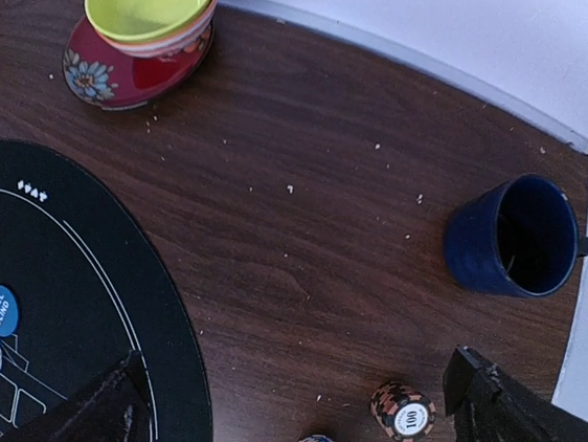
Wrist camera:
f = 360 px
<question>Could you tell me how far to the left or right the blue disc at (0, 305) is from the fingers?</question>
<answer>Left by 27.3cm</answer>
<question>Tell me the horizontal and vertical moves to align the end effector with the red flowered saucer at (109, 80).</question>
<answer>Left by 17.9cm, up by 6.2cm</answer>
<question>Depth of the blue disc at (0, 305) from the viewer?</question>
<answer>About 23.6cm</answer>
<question>If the hand keeps moving straight where it points, how far until the fingertips are level with the red flowered saucer?</question>
<answer>About 24.9cm</answer>
